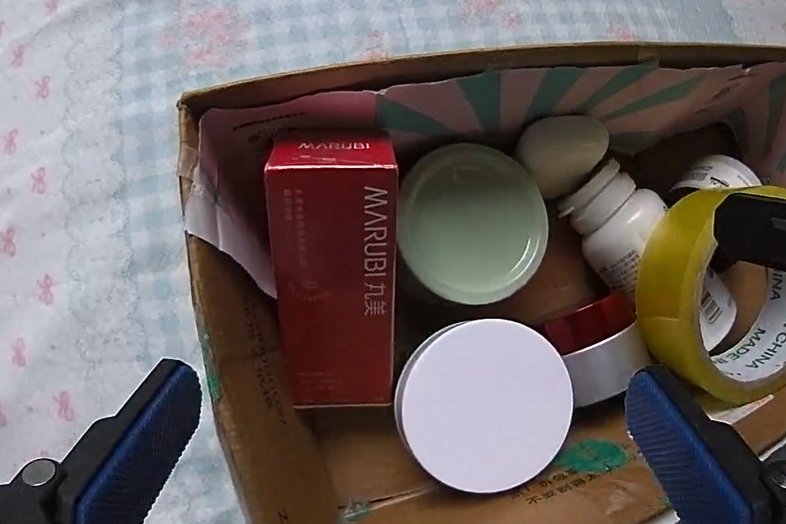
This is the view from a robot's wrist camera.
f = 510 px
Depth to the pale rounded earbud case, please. 220 millimetres
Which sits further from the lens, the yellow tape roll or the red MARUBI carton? The yellow tape roll
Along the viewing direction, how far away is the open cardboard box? 139 millimetres
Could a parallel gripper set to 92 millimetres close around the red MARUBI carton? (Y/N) Y
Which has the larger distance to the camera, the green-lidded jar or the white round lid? The green-lidded jar
